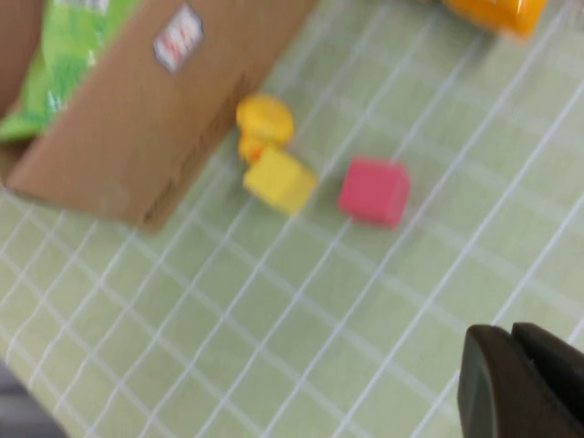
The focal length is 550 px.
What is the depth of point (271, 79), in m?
0.48
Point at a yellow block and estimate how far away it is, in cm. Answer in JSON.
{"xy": [278, 180], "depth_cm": 41.0}
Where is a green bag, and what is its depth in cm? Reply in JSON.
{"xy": [78, 26], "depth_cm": 42.2}
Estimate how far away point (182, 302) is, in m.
0.46
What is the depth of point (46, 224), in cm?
54.2
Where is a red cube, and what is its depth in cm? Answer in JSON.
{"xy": [376, 187], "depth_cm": 37.7}
